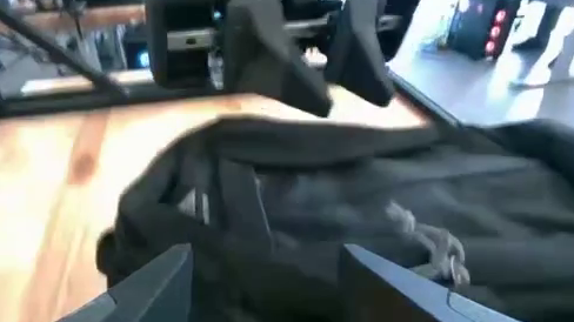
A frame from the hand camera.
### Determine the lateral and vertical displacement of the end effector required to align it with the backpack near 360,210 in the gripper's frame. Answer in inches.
3.8 inches right / 3.0 inches down

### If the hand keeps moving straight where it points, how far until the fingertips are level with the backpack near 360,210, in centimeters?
22.6 centimeters

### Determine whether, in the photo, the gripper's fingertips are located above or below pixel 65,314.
above

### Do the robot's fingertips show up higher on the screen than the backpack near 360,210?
no

